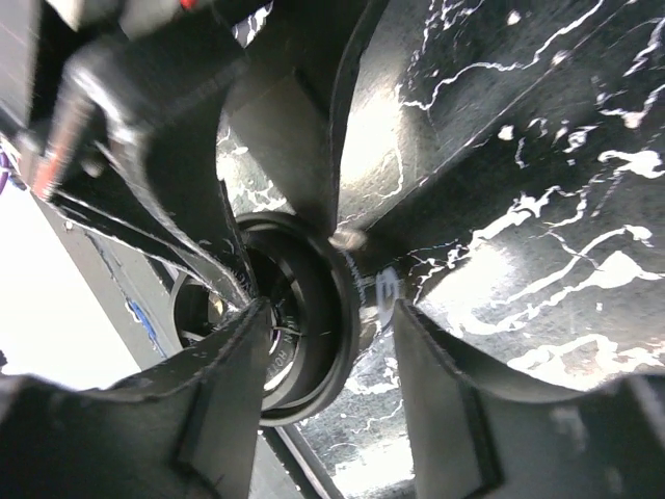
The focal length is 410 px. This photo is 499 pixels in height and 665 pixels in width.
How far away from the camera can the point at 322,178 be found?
0.148m

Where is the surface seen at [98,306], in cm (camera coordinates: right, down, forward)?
(-26.7, 5.9, 45.2)

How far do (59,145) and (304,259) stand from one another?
78mm

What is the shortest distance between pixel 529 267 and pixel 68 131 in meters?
0.198

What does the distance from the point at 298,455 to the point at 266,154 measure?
0.279m

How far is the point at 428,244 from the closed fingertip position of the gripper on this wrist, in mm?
99

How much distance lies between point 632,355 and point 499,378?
15.7 cm

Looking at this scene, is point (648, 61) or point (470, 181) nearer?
point (648, 61)

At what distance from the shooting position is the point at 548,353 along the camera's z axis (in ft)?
0.684

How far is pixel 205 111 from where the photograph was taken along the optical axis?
0.210 feet

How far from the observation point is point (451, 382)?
0.075 m

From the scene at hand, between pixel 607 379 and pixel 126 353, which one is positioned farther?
pixel 126 353

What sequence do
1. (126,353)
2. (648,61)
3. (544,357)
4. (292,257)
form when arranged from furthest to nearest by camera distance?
1. (126,353)
2. (544,357)
3. (648,61)
4. (292,257)

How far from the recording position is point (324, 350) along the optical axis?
0.450ft

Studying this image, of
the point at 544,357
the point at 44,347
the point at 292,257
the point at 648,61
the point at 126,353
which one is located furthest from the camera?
the point at 44,347

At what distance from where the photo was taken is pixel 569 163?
18.2cm

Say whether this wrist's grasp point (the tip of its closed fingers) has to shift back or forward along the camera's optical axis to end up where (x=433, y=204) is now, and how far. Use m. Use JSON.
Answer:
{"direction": "forward", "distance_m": 0.072}

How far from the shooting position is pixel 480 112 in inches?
7.73

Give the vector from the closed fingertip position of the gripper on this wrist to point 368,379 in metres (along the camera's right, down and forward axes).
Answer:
(0.023, 0.067, 0.128)

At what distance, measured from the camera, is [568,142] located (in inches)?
7.09

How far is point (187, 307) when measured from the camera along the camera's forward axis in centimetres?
17.2

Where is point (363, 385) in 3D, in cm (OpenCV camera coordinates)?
(1.8, 9.1, 28.1)

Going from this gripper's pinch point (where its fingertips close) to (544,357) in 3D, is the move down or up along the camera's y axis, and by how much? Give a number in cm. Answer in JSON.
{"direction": "down", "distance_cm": 3.4}

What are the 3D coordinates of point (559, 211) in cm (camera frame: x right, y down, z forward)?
(10.4, -2.0, 18.9)

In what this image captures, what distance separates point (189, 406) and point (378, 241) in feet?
0.621

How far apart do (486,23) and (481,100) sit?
0.110 feet
